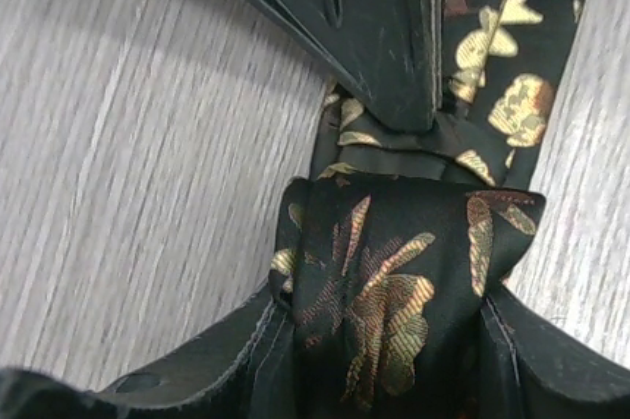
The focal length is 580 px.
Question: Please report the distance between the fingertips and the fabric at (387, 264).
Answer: roughly 0.037 m

